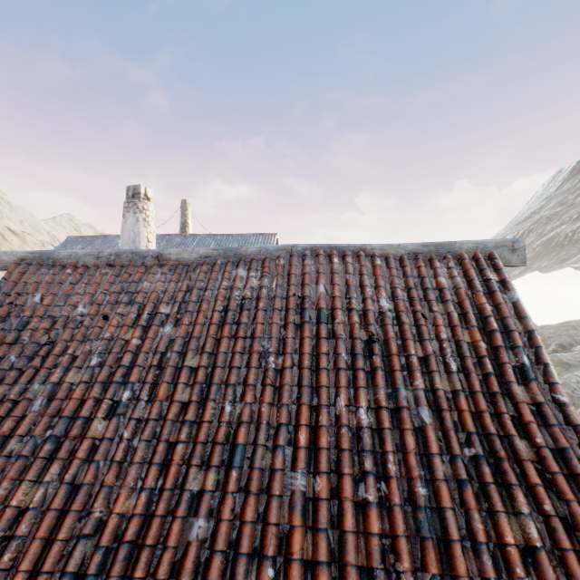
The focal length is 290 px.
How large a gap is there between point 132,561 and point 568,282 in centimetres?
6394

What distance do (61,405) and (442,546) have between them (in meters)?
4.02

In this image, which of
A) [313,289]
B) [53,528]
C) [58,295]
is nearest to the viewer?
[53,528]

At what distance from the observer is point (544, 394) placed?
294 centimetres

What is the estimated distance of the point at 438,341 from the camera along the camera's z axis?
11.2 feet

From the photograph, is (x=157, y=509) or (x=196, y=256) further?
(x=196, y=256)

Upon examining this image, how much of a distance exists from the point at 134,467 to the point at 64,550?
0.73 metres

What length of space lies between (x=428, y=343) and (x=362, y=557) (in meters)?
2.12

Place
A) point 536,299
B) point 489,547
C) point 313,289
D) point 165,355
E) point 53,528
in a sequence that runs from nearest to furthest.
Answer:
point 489,547
point 53,528
point 165,355
point 313,289
point 536,299

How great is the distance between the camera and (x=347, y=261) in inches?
167

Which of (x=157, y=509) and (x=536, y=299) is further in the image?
(x=536, y=299)

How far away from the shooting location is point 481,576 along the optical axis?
215cm

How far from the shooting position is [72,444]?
9.86 ft

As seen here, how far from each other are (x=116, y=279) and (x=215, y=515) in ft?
11.7

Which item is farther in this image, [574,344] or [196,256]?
[574,344]

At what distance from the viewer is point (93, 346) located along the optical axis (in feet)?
12.5

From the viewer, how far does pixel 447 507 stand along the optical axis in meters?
2.40

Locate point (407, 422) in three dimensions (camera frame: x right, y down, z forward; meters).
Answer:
(1.15, 1.31, 2.85)

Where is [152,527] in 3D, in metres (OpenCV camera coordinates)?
(-1.17, 2.03, 2.48)

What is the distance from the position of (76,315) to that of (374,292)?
417 centimetres

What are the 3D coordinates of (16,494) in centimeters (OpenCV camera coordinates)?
(-255, 191, 271)

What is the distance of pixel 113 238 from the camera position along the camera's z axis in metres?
18.3

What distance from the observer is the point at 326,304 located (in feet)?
12.6
